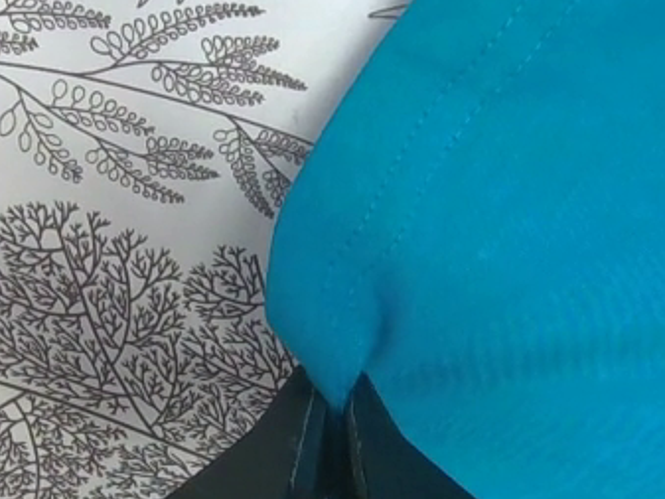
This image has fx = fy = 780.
distance camera to the spot at <419, 79> ... 13.1 cm
line length the spot at <295, 150> to the spot at <419, 79> ... 2.4 cm
closer one (the spot at <125, 24>, the spot at <208, 389>) ... The spot at <125, 24>
camera depth of the spot at <10, 52> ... 13.1 cm
the spot at <295, 150> camera distance ... 13.6 cm
depth of the spot at <332, 393> ... 13.0 cm
